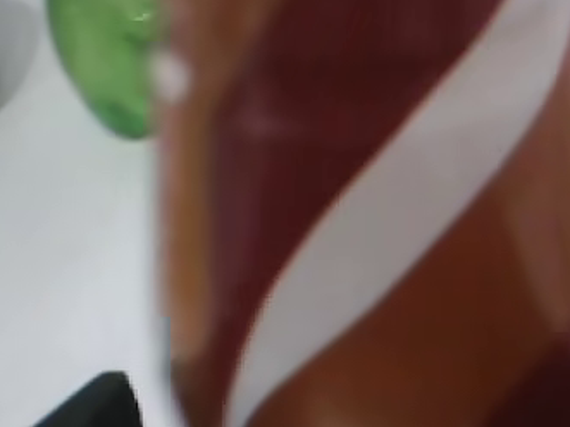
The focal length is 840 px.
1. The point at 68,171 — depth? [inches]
~11.7 in
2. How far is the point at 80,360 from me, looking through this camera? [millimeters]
~229 mm
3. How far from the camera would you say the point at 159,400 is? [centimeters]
~21.4 cm
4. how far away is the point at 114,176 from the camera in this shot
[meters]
~0.290 m
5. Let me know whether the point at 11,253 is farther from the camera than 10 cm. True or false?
true
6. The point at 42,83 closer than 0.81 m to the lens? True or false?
true
